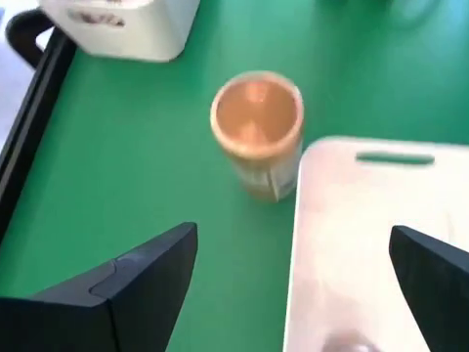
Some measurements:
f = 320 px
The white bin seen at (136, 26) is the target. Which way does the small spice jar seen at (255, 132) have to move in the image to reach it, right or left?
left

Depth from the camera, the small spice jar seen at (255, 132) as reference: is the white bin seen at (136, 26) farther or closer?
farther

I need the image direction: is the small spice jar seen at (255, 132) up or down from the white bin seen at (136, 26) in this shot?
down

